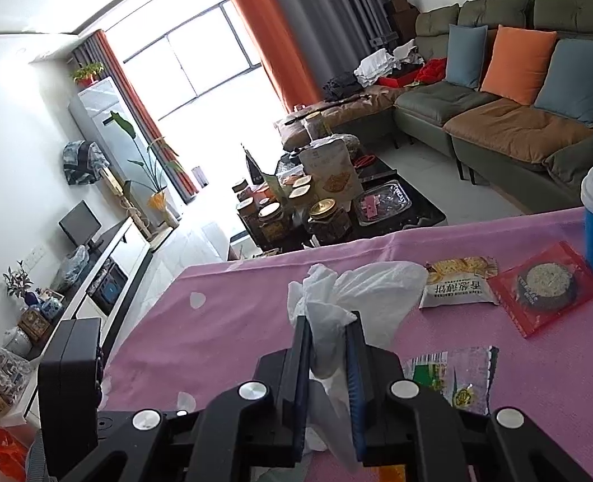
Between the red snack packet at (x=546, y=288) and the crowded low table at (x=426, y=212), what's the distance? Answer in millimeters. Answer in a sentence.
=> A string stretched from the red snack packet at (x=546, y=288) to the crowded low table at (x=426, y=212) would measure 685 mm.
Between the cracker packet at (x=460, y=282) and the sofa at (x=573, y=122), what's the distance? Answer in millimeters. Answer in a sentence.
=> A string stretched from the cracker packet at (x=460, y=282) to the sofa at (x=573, y=122) would measure 1139 mm.
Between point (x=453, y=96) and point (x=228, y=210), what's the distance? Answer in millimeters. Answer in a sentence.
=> A string stretched from point (x=453, y=96) to point (x=228, y=210) would measure 2016 mm.
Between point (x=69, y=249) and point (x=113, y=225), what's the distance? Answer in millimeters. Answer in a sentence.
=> A string stretched from point (x=69, y=249) to point (x=113, y=225) would measure 677 mm.
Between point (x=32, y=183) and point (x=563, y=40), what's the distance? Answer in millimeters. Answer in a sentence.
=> A string stretched from point (x=32, y=183) to point (x=563, y=40) would measure 3354 mm.
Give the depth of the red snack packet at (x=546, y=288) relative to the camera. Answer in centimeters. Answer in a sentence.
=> Looking through the camera, the red snack packet at (x=546, y=288) is about 19.2 cm away.
